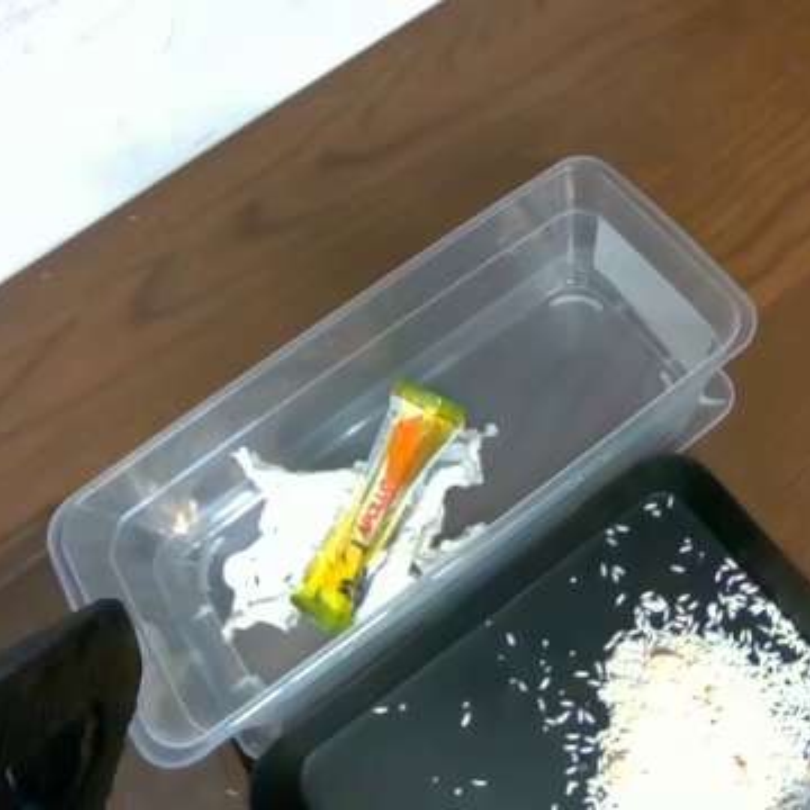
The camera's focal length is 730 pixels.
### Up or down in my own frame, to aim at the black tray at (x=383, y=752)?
down

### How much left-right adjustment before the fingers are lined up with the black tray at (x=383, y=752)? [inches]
2.2 inches left

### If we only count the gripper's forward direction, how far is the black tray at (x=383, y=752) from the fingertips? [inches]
7.5 inches

